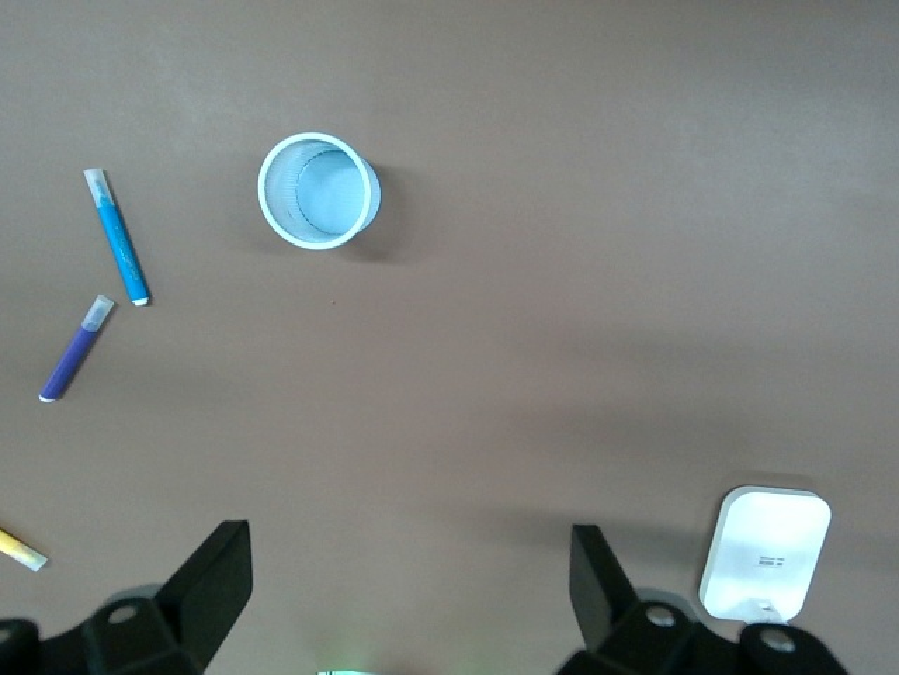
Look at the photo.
What's the vertical misalignment between the gripper heading and the pale blue cup located at (319, 190), seen in the wrist cam? Tell me briefly. Answer: It's 16.0 cm up.
Range to the pale blue cup located at (319, 190)? Tell me briefly. Answer: 51.7 cm or so.
Is it a move to the right to line the TCP up with the pale blue cup located at (319, 190)? True or false? Answer: false
